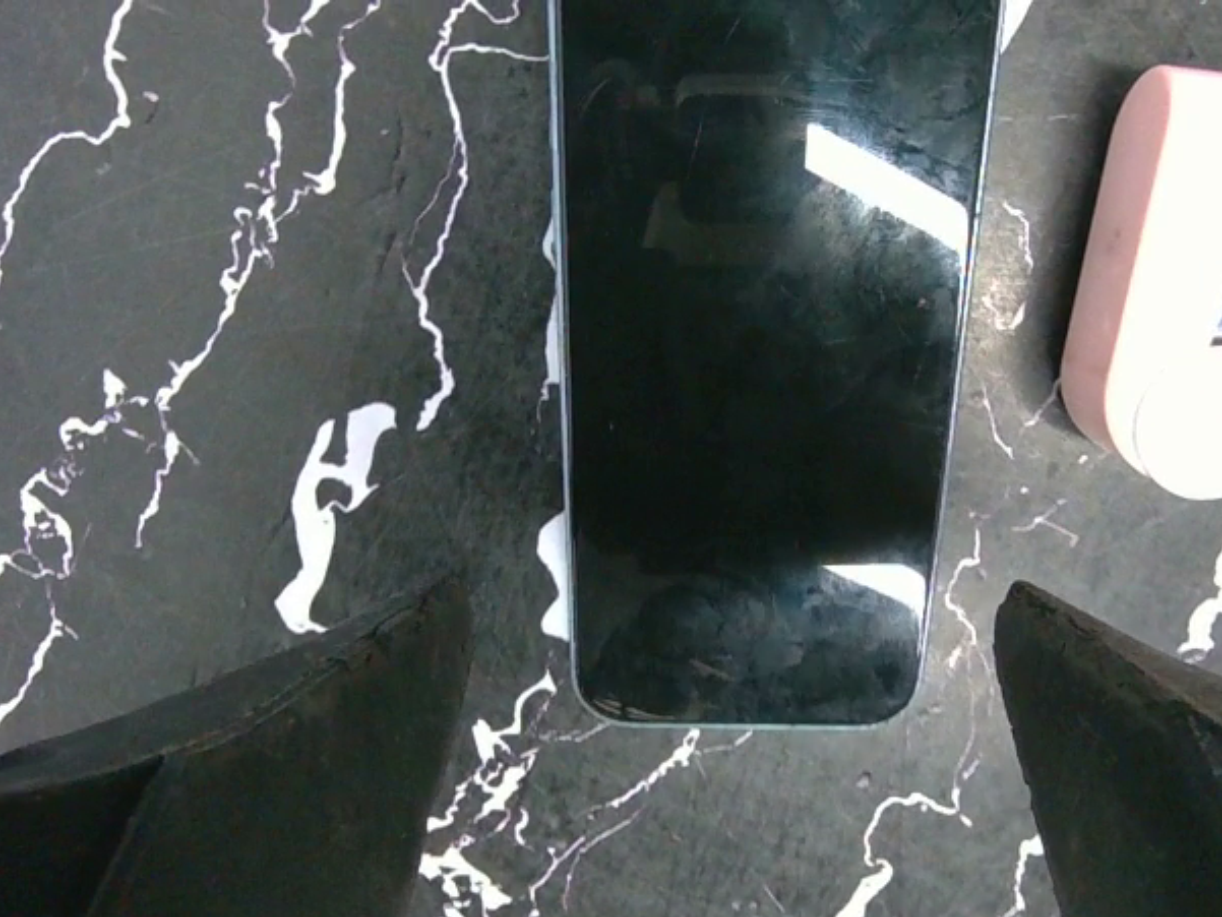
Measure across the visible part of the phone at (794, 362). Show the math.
Physical span ≈ 7.1 cm
Endpoints: (564, 362), (958, 362)
Span in the image = 958 - 564 = 394 px
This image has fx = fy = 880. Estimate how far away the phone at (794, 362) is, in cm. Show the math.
Depth = focal length * physical span / span in the image = 880 * 7.1 / 394 = 15.9 cm
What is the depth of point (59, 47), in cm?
14.0
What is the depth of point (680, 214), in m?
0.150
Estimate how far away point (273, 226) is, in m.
0.151
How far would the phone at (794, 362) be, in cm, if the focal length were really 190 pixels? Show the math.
Depth = focal length * physical span / span in the image = 190 * 7.1 / 394 = 3.4 cm
